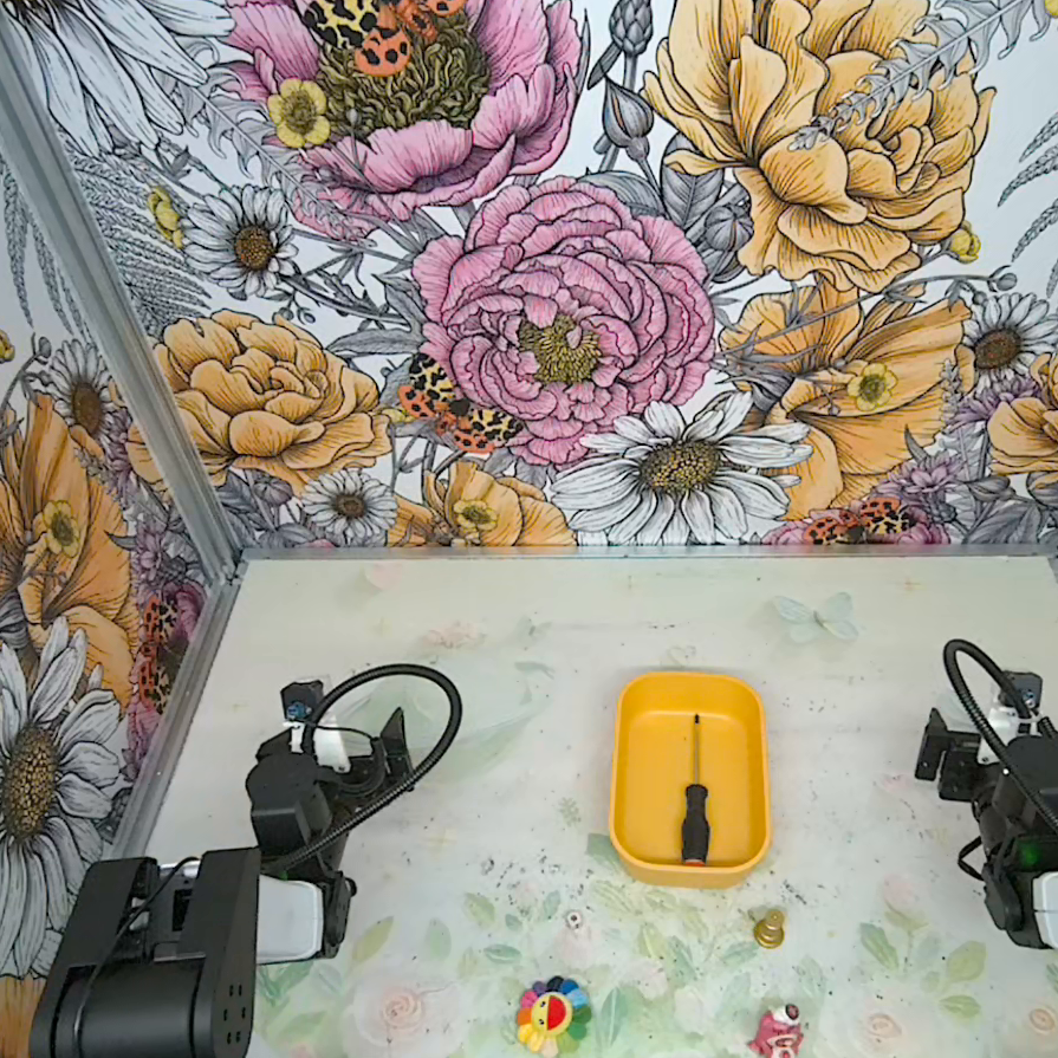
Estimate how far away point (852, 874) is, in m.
0.944
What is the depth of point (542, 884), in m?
0.934
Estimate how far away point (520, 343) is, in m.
1.039
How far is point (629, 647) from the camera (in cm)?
114.6
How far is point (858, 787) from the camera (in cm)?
101.1
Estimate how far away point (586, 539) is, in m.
1.276
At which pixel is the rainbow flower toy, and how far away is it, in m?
(553, 1014), 0.835 m
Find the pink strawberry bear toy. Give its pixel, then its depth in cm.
(779, 1036), 79.4 cm
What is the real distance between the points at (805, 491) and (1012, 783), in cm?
56.9
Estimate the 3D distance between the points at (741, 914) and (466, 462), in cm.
65.4
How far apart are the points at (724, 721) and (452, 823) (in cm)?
33.0
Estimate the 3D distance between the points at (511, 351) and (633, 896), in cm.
62.6
